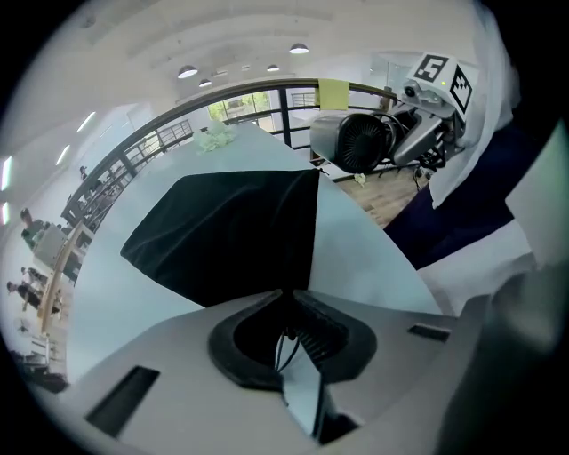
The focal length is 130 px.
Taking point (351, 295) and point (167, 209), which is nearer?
point (351, 295)

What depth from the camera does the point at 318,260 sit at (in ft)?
0.449

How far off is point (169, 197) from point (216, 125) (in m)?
0.345

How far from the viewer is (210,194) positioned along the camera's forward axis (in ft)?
0.726

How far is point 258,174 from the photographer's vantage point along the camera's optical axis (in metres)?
0.242

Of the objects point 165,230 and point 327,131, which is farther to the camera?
point 165,230

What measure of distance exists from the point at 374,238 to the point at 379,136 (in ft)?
0.400

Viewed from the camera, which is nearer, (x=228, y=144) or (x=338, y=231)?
(x=338, y=231)

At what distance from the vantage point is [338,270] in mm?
128

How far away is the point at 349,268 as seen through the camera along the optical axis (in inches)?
5.02

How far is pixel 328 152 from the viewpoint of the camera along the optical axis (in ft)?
0.478

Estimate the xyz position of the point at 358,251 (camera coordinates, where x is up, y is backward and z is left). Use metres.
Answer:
(-0.028, -0.139, -0.083)

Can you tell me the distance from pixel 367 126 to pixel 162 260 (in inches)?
11.96

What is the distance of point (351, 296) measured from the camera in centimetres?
11.0

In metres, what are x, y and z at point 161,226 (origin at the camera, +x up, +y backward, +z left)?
(0.000, -0.185, 0.216)

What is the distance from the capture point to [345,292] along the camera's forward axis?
0.113 meters
